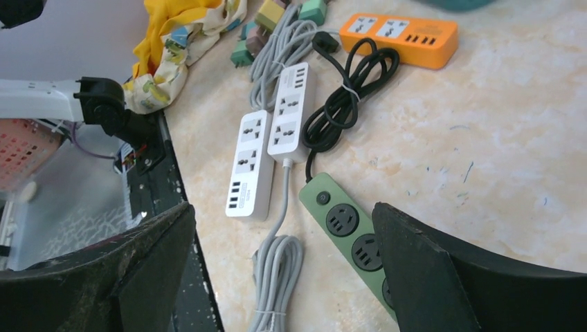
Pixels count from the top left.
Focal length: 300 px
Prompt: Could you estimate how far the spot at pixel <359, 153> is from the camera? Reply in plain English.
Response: The depth is 37.7 cm.

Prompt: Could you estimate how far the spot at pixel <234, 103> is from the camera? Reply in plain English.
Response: The depth is 55.3 cm.

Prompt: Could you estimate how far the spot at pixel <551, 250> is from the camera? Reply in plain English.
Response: The depth is 24.7 cm.

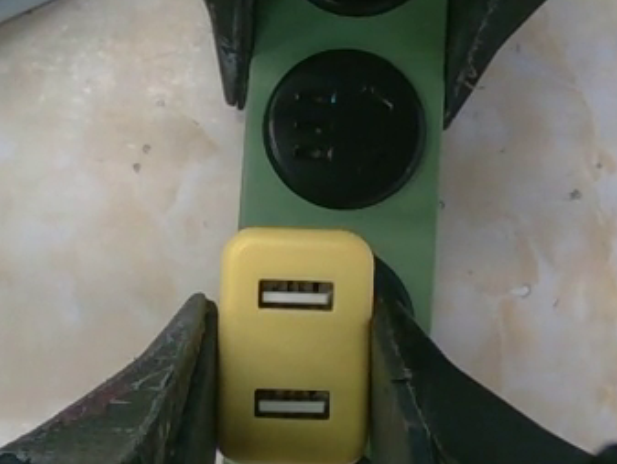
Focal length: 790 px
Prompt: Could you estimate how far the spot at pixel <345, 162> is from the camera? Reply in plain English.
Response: The depth is 17.6 cm.

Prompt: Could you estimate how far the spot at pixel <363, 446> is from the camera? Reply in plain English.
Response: The depth is 13.3 cm.

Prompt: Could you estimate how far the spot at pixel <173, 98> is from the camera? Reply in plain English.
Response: The depth is 21.2 cm.

